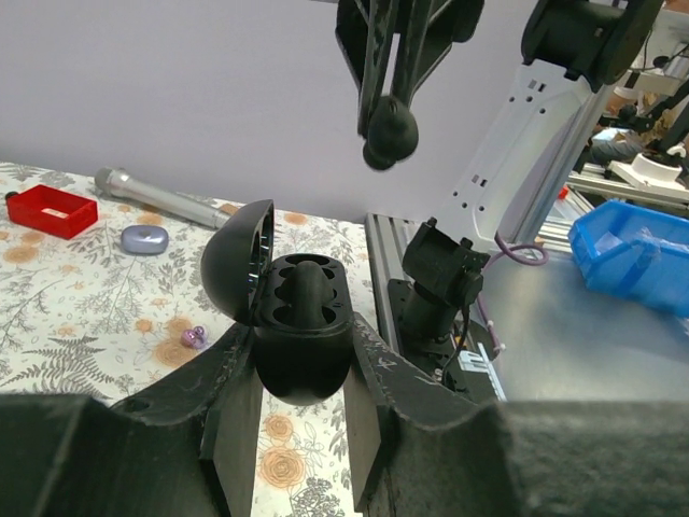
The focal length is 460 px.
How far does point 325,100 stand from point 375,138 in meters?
0.648

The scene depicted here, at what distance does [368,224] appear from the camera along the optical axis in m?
0.833

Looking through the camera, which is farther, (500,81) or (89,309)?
(500,81)

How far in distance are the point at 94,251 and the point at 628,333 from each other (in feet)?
2.570

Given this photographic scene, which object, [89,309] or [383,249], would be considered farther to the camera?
[383,249]

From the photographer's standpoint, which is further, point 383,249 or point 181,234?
point 383,249

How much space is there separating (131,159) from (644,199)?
4.321ft

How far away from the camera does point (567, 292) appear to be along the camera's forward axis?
78.6 cm

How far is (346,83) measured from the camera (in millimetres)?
742

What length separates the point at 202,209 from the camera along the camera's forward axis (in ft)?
2.302

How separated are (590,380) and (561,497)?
663 millimetres

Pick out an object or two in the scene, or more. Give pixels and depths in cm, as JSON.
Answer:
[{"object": "lilac oval case", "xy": [143, 240], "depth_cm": 60.9}, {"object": "red box", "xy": [52, 210], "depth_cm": 64.8}, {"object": "black charging case", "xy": [303, 324], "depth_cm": 10.6}, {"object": "silver microphone", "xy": [164, 198], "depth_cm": 70.2}]

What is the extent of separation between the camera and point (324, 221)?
2.668 ft

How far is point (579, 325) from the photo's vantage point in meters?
0.708

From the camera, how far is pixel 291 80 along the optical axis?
735mm

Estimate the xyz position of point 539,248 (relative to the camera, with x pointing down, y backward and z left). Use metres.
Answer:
(-0.019, -0.883, -0.359)

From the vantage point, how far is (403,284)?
67.7cm

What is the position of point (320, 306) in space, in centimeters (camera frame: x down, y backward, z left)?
(1.2, -11.3, 0.6)
